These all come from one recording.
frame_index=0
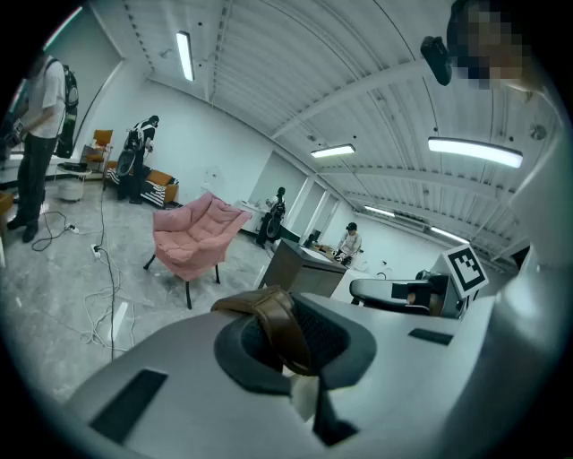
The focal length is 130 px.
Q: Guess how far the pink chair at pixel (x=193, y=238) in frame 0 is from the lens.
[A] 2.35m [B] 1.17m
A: B
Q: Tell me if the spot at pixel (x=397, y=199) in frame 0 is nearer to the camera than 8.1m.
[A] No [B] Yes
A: B
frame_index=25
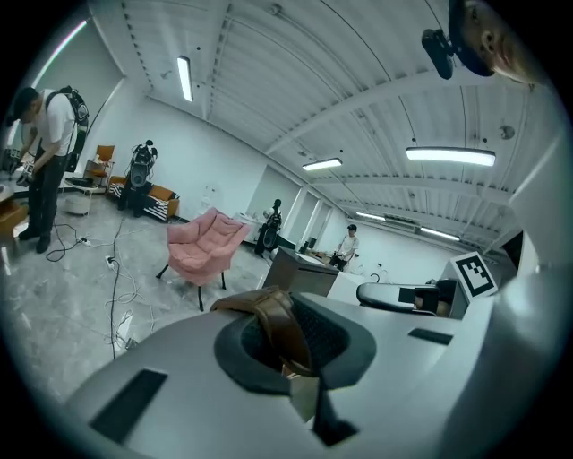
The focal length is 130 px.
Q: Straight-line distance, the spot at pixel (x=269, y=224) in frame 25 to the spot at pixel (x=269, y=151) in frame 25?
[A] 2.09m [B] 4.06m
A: A
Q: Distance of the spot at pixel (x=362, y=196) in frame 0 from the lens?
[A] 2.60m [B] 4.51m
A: B
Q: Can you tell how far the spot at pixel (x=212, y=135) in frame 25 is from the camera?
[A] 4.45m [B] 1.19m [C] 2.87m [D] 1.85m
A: C
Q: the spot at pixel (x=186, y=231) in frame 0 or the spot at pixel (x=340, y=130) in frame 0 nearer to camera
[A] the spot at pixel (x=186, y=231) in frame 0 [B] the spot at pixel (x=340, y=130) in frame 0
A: A
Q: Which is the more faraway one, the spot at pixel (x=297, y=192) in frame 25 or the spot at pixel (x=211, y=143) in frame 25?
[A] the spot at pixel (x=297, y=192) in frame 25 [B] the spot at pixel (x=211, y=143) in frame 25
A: A
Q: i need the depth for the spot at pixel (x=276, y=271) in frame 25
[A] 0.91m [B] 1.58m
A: B
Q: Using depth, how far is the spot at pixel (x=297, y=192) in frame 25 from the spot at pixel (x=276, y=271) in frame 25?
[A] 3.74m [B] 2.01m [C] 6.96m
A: A
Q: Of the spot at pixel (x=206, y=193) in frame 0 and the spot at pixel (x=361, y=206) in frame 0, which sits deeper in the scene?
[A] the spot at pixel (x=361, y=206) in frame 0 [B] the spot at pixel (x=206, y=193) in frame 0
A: A
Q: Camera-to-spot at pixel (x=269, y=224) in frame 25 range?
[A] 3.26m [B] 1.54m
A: A
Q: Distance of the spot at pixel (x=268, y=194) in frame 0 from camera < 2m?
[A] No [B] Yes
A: A
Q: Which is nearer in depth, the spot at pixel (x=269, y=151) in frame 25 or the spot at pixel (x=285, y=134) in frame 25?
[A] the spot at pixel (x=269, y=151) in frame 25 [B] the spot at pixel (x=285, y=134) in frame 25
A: B
